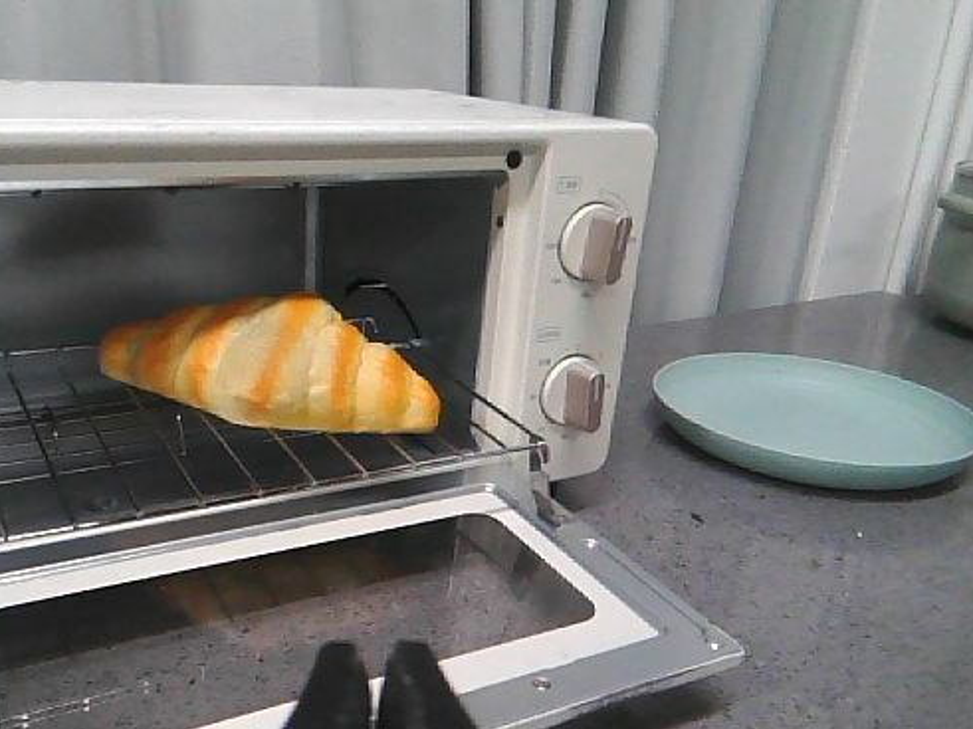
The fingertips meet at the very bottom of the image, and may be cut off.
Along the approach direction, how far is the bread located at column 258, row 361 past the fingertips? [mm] The forward offset of the bread located at column 258, row 361 from the gripper's fingertips along the tool axis is 298mm.
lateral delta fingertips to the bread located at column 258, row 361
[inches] To line the gripper up with the bread located at column 258, row 361, it needs to move 1.8in to the left.
